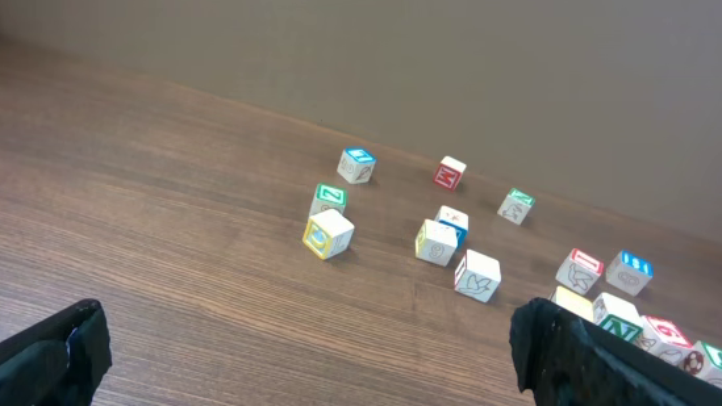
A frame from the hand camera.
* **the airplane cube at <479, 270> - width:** 36 mm
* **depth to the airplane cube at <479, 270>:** 374 mm
